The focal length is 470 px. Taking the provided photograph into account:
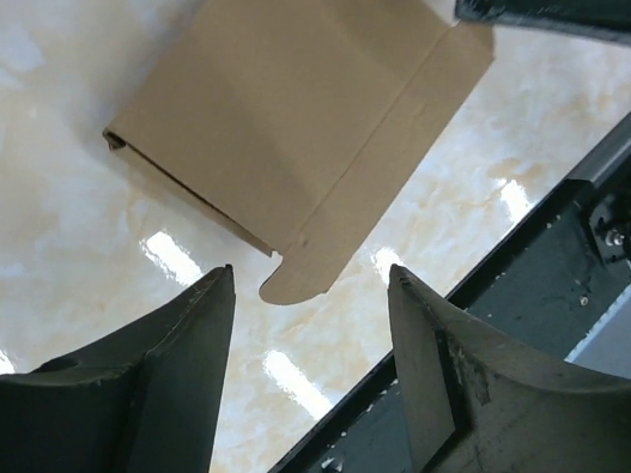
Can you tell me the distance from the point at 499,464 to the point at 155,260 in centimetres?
18.1

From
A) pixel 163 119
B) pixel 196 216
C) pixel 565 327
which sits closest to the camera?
pixel 163 119

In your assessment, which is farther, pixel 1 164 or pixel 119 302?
pixel 119 302

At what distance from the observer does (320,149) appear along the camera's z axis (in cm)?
19.8

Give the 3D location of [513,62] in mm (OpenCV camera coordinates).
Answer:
(120, -105, 280)

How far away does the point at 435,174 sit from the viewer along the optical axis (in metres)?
0.276

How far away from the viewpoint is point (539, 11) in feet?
0.468

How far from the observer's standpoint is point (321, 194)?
20.2 centimetres

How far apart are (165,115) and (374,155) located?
9.0 cm

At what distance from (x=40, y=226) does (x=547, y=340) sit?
34.8 centimetres

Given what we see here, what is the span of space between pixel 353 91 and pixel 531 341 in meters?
0.254

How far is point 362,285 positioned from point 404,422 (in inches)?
4.31

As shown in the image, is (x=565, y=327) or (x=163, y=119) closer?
(x=163, y=119)

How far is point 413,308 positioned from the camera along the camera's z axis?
11.0 cm

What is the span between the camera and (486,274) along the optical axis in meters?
0.322

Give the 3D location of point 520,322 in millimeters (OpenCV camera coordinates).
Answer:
(149, 63, 344)

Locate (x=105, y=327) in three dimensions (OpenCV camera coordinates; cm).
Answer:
(-9.6, 4.2, 21.3)

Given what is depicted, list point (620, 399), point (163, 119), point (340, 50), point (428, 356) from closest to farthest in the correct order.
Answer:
1. point (620, 399)
2. point (428, 356)
3. point (163, 119)
4. point (340, 50)

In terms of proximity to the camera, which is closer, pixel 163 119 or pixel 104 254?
pixel 163 119

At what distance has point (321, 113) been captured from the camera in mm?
196

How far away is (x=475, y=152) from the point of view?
28.6 centimetres

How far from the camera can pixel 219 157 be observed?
182 mm

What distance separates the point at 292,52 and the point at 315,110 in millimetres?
25
